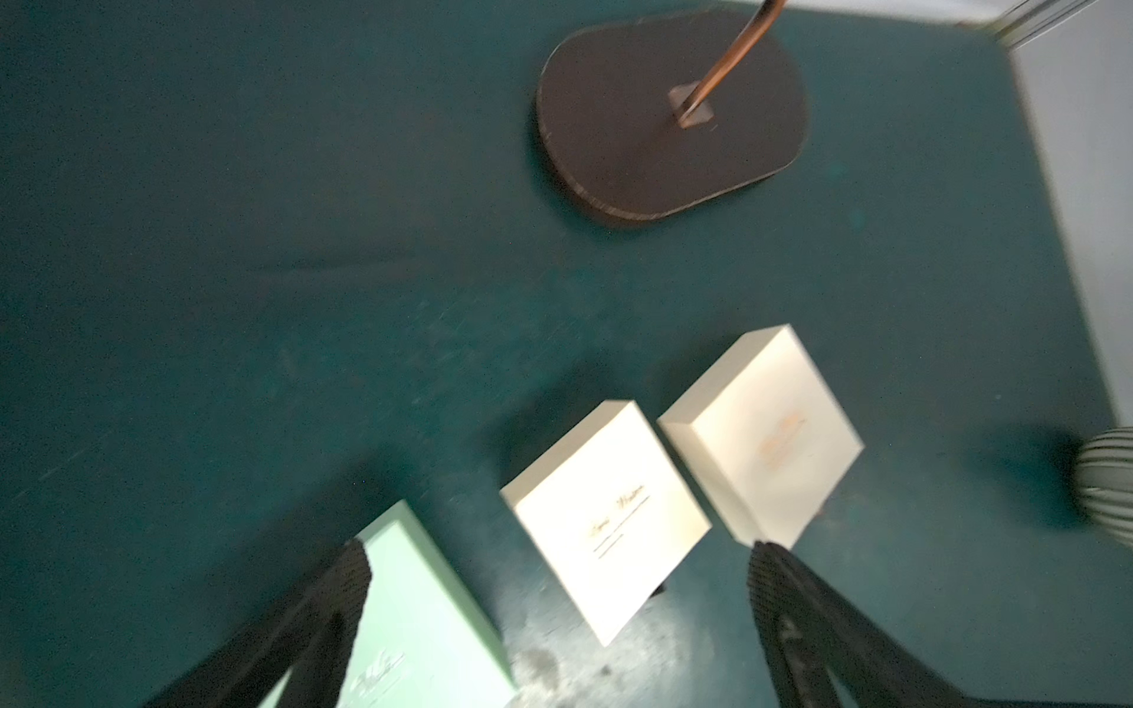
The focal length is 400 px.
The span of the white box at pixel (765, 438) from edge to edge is 9.9 cm.
